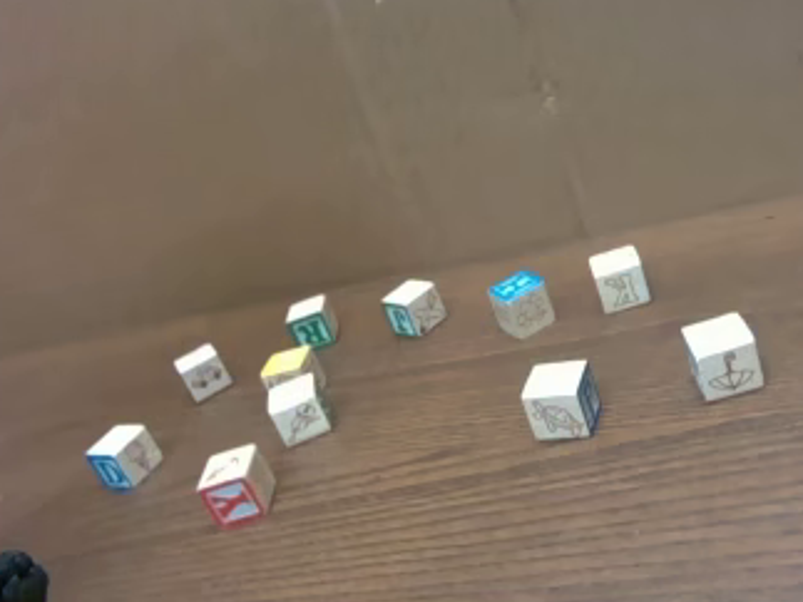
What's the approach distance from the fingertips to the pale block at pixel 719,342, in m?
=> 0.281
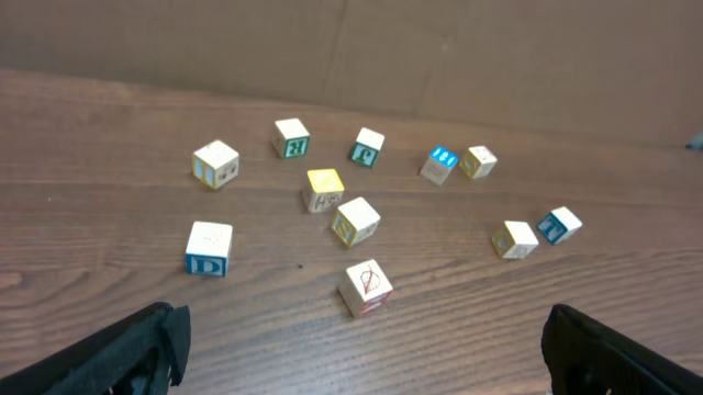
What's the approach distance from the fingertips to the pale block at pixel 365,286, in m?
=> 0.151
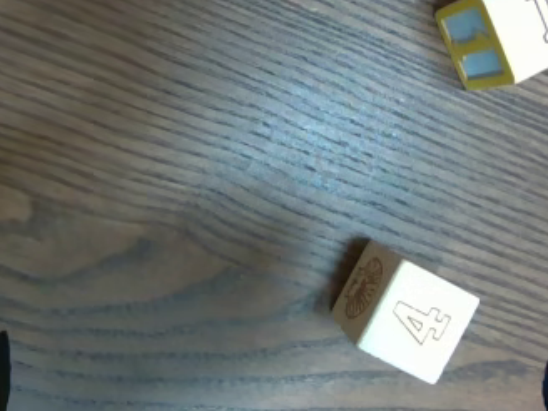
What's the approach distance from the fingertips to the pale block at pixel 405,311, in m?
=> 0.057
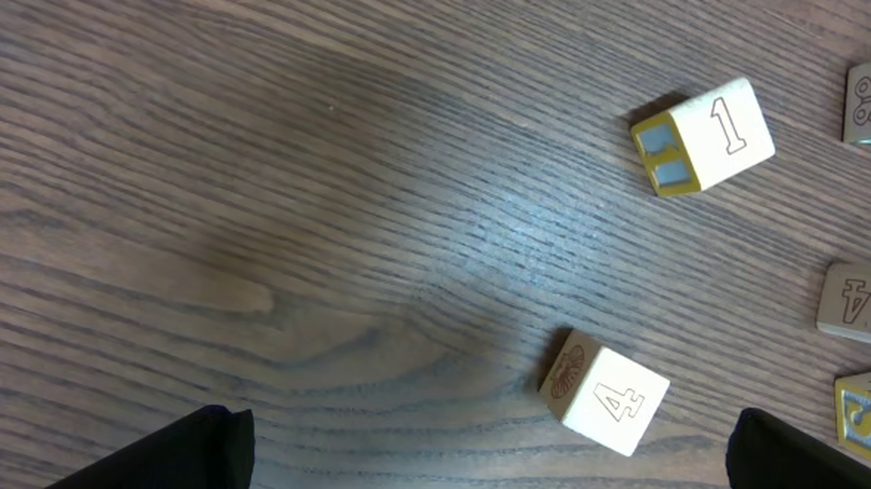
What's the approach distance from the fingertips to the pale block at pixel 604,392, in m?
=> 0.057
